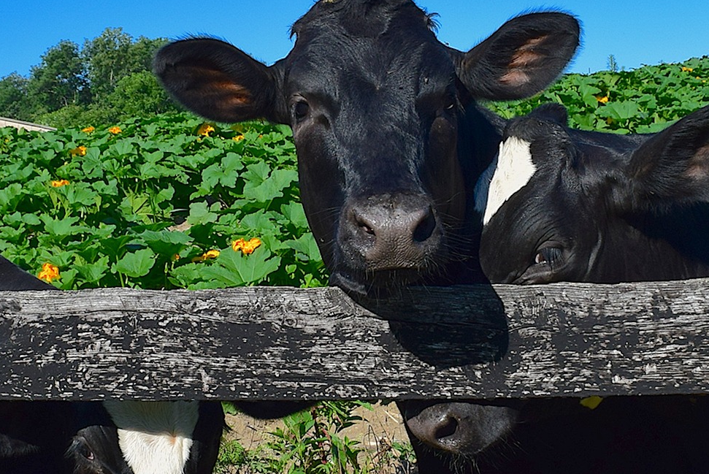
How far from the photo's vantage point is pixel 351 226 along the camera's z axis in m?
2.12

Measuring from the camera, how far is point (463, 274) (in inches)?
119

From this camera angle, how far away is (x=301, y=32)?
3.03 m

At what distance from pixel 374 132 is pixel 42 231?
6.56 metres

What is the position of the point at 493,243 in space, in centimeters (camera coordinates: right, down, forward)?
(45, 2, 298)

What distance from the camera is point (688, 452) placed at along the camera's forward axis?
2892mm

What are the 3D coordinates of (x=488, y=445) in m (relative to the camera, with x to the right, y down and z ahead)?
(0.39, 0.60, 2.60)

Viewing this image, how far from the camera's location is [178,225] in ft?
34.2

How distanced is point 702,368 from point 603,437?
1.16m

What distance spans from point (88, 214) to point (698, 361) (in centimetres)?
862

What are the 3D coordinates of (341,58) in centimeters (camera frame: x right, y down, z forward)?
(-4, -55, 278)

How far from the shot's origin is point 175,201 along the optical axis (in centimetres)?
1104

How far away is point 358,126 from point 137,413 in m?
1.12

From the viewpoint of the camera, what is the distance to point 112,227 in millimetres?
6859

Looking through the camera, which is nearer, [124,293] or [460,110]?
[124,293]

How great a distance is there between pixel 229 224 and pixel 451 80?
426 cm

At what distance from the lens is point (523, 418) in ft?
8.85

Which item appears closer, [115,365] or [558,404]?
[115,365]

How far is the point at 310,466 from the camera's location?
4384mm

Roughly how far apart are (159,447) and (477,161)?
1.44m

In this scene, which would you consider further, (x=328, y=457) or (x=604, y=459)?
(x=328, y=457)

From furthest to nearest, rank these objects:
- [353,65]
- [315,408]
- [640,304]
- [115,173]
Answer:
1. [115,173]
2. [315,408]
3. [353,65]
4. [640,304]

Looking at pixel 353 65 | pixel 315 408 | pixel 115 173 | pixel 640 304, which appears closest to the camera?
pixel 640 304
